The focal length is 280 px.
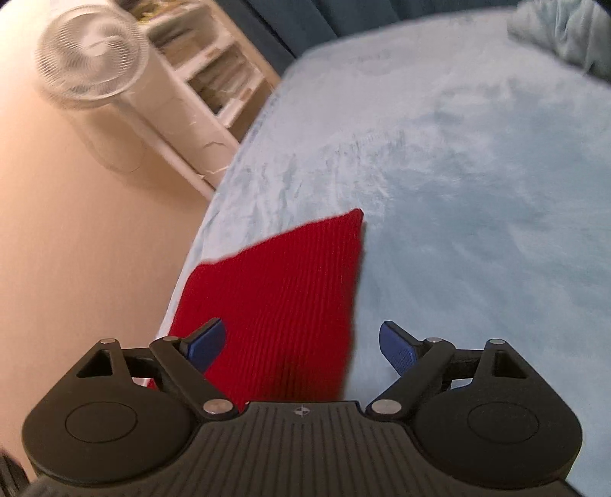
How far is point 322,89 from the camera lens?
2.294 feet

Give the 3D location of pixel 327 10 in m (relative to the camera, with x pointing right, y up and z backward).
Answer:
(0.088, 0.956, -0.807)

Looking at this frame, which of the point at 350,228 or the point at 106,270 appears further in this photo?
the point at 106,270

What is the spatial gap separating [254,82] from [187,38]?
36.5 centimetres

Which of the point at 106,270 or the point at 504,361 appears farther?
the point at 106,270

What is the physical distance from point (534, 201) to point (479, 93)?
28.3 centimetres

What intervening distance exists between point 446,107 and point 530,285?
359mm

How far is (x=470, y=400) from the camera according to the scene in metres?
0.05

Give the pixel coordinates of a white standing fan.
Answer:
(92, 54)

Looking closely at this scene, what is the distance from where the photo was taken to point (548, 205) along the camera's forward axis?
0.24 meters

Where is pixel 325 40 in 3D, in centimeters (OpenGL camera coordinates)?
(8.5, 88.7, -93.2)

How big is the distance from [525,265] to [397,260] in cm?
15.0

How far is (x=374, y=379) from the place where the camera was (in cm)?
25.9

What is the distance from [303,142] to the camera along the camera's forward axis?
568 millimetres

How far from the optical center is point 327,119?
0.58 metres

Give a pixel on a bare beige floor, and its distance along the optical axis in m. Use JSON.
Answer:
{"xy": [84, 229], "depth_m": 0.693}

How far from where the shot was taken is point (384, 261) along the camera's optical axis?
32.8cm

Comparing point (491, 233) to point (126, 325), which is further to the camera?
point (126, 325)

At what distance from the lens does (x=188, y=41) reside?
830mm
